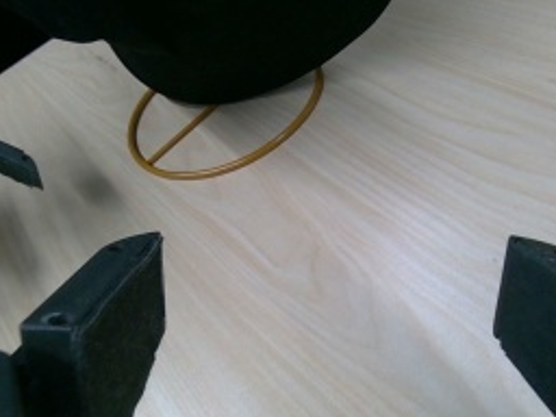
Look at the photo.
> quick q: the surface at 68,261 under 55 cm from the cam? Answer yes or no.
yes
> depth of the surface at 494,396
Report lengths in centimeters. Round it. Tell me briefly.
In camera coordinates, the surface at 494,396 has a depth of 19 cm.
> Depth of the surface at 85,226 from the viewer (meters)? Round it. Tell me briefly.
Relative to the camera, the surface at 85,226 sits at a depth of 0.33 m.
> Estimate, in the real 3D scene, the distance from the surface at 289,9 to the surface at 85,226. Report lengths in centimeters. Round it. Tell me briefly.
As the crow flies, the surface at 289,9 to the surface at 85,226 is 20 cm.
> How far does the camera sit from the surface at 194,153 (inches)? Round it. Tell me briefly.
The distance from the camera to the surface at 194,153 is 14 in.
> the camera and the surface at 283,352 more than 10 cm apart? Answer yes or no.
yes
